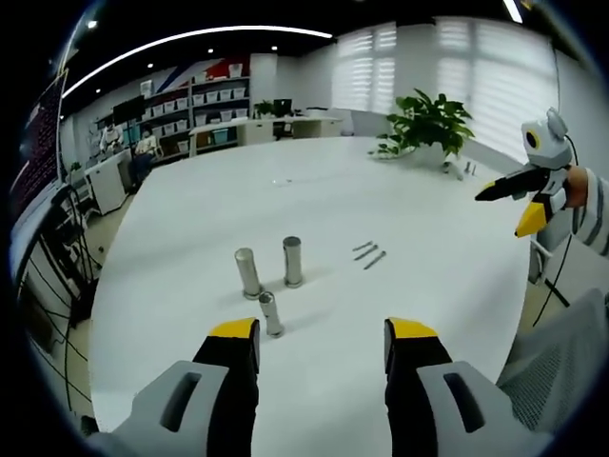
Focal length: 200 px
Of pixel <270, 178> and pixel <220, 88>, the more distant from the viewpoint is pixel <220, 88>.
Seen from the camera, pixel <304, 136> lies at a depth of 3.29m.
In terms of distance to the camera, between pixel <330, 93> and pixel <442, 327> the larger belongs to pixel <330, 93>.
